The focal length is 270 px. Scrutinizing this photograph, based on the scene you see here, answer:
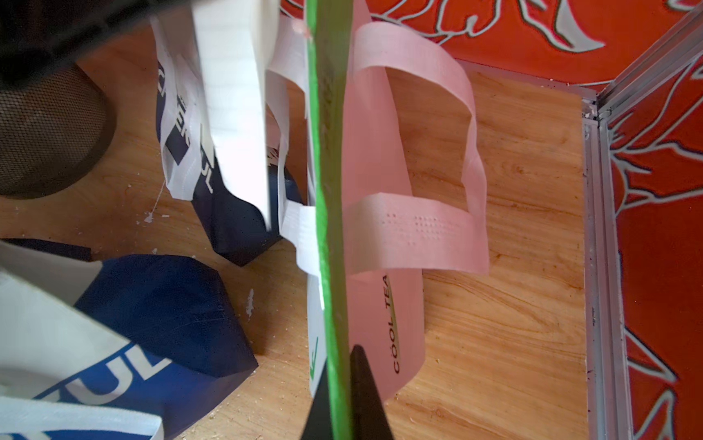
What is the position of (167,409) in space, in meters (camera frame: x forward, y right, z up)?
(0.170, -0.112, -0.106)

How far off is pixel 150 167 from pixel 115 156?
56mm

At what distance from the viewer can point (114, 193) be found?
36.1cm

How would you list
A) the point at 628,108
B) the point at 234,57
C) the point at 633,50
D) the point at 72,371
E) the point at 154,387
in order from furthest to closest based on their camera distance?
1. the point at 628,108
2. the point at 633,50
3. the point at 154,387
4. the point at 72,371
5. the point at 234,57

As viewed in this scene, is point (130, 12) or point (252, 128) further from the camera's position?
point (252, 128)

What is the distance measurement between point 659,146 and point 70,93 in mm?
766

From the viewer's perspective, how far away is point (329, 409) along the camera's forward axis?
2.70 inches

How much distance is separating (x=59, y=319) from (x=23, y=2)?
0.102 meters

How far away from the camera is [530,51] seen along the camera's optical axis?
424 millimetres

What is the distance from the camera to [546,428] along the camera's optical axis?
0.292 metres

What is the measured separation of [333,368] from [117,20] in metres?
0.112

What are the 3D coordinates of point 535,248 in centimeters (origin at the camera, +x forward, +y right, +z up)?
(34.9, 23.0, -3.2)

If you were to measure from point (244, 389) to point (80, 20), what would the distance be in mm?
315

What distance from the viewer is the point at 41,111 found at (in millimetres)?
299

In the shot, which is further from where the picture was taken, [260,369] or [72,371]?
[260,369]

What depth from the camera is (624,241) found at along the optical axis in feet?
1.285

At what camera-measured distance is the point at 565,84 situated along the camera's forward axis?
45.0cm

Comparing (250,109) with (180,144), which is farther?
(180,144)

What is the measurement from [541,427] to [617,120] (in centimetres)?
44.5

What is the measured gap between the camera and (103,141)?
0.375 meters

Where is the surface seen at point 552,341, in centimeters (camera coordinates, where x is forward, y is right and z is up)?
(31.7, 22.4, -12.5)

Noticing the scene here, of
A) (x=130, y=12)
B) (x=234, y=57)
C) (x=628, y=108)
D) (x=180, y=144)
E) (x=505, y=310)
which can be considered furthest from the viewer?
(x=628, y=108)

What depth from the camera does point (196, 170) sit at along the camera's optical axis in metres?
0.223
